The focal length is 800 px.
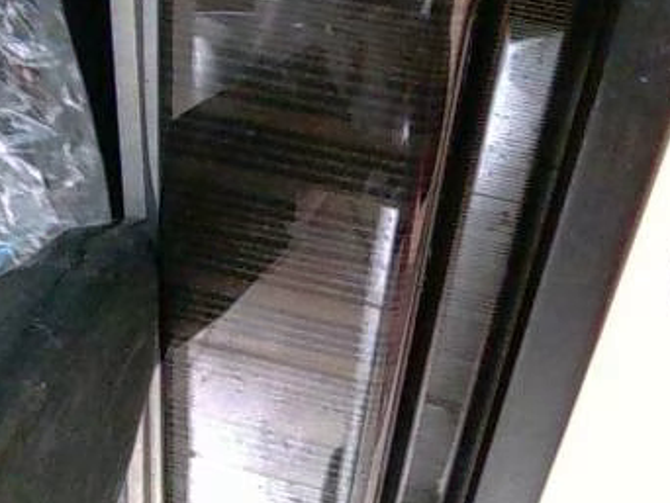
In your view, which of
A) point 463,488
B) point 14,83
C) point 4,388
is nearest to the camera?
point 4,388

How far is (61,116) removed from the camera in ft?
0.300

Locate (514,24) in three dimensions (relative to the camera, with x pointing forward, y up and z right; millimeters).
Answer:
(77, 23, 18)

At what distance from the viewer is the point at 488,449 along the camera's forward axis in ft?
0.453

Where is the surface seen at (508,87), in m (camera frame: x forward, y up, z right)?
(0.084, 0.018, 0.019)

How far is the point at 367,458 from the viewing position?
121 mm

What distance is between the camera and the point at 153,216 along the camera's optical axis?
0.304 ft

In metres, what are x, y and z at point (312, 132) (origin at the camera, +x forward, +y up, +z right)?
(0.082, 0.013, -0.002)

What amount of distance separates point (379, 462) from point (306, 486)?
0.011 metres

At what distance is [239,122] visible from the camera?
8.3 cm

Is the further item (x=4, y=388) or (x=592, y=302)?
(x=592, y=302)

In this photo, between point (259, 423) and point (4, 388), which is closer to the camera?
point (4, 388)

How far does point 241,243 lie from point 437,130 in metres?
0.027

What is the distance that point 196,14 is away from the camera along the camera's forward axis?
0.078 metres

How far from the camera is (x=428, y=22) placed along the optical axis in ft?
0.242

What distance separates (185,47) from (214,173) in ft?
0.047

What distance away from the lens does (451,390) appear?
121 mm

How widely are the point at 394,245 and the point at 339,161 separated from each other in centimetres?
1.2

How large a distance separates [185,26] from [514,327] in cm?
6.4

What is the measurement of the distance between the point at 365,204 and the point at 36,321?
0.035 metres

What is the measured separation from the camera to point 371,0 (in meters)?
0.074

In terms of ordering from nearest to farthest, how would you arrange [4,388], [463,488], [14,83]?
[4,388] → [14,83] → [463,488]

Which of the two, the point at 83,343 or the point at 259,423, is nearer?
the point at 83,343
